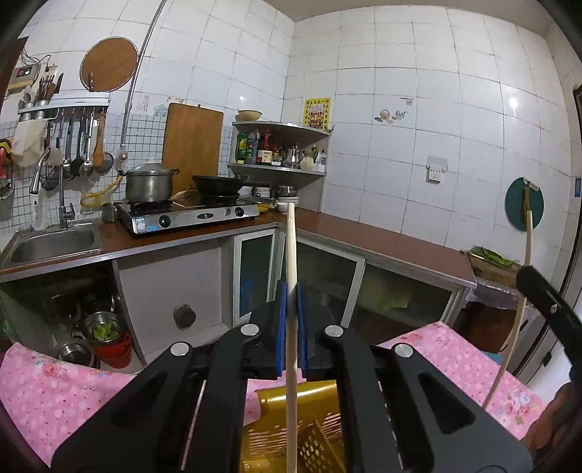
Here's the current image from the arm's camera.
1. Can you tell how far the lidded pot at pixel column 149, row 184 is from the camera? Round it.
about 83 centimeters
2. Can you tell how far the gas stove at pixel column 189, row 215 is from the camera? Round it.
about 92 centimeters
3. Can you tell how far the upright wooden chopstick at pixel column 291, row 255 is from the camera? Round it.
about 13 centimeters
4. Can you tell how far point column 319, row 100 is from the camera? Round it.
about 163 centimeters
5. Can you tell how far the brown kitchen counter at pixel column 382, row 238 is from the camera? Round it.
about 123 centimeters
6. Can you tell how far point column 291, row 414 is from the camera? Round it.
about 9 centimeters
